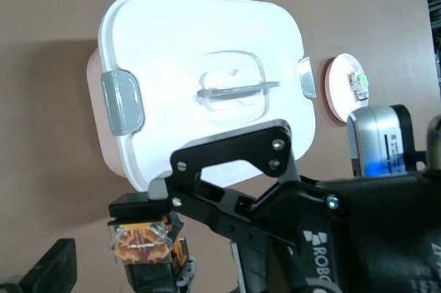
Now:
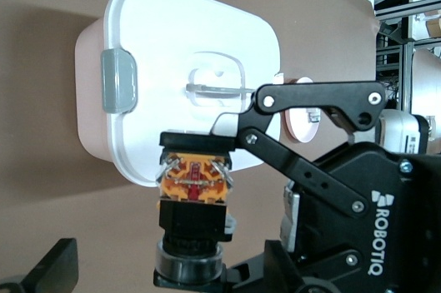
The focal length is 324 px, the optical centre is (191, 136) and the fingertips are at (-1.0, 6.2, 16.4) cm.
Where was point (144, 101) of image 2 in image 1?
[153, 116]
